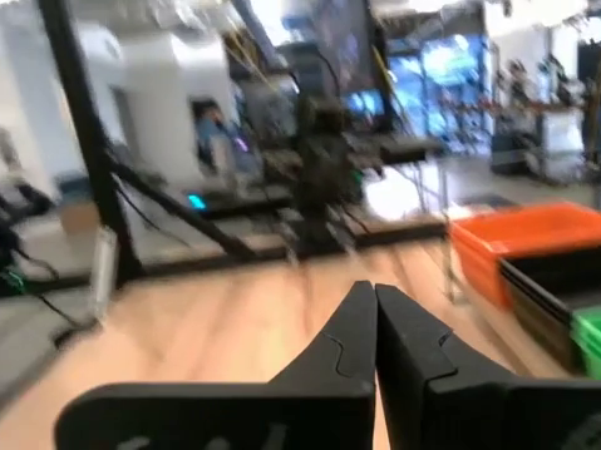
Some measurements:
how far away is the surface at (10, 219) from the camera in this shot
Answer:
Approximately 828 millimetres
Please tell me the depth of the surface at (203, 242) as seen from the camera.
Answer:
Approximately 884 millimetres
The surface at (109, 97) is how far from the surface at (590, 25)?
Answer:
Approximately 4930 millimetres
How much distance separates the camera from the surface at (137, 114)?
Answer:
Approximately 4551 millimetres
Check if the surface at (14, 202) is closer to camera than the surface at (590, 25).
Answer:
Yes
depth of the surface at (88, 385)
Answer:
Approximately 489 millimetres
